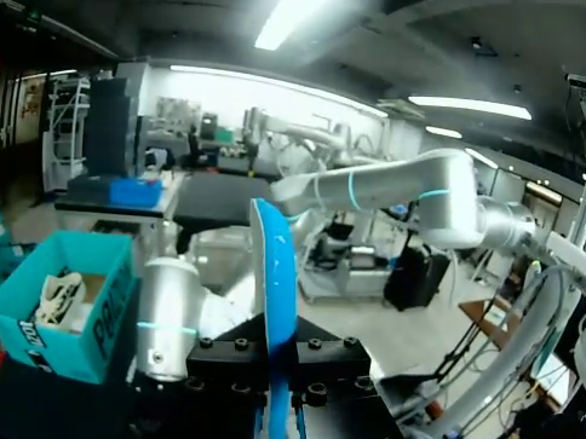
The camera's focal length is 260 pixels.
[request] i need the depth for point (243, 183)
[reply] About 2.37 m.
[request] Please tell me the depth of point (105, 90) as seen from the camera.
[reply] About 1.29 m.
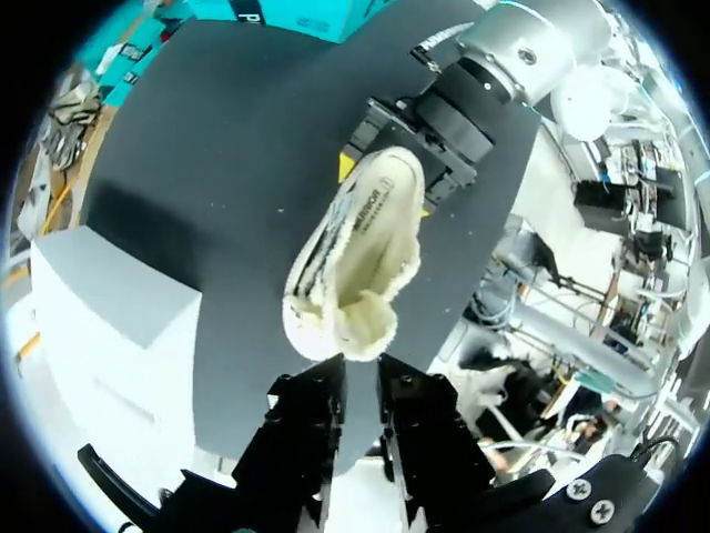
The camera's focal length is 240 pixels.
[request] i need the depth for point (540, 204)
[reply] About 1.33 m.
[request] Please tell me the depth of point (280, 324) as seen from the camera.
[reply] About 0.29 m.
